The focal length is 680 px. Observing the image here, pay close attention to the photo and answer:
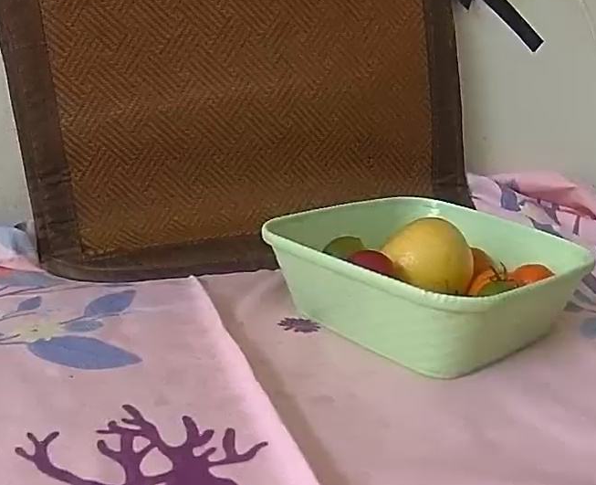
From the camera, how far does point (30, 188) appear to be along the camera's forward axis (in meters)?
0.539

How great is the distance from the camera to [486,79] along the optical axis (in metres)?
0.644

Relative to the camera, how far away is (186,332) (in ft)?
1.301

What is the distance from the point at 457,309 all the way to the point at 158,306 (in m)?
0.200

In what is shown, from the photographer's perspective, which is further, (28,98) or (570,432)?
(28,98)

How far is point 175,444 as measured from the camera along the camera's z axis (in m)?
0.288

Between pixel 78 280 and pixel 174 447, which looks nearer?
pixel 174 447

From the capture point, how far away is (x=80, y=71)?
52.1 cm

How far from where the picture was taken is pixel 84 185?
54.7 centimetres

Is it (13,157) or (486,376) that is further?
(13,157)

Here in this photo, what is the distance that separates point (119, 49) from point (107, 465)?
14.31 inches

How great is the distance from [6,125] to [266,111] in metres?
0.216

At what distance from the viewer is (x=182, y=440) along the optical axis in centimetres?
29.1

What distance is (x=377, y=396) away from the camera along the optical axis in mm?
336

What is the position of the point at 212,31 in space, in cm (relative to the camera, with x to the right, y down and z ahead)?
(-6.4, -17.5, 53.9)

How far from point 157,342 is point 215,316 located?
0.039 metres

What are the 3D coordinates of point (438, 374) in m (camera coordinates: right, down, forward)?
(0.076, 0.068, 0.355)

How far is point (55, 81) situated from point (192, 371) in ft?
0.970

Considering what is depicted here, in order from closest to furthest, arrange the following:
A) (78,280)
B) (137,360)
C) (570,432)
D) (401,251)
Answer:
(570,432), (137,360), (401,251), (78,280)

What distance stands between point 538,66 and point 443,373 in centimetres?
43.2

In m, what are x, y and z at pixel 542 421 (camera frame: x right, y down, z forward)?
(0.127, 0.085, 0.322)

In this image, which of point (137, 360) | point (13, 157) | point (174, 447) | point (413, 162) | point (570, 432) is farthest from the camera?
point (413, 162)

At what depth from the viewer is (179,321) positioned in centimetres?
40.8
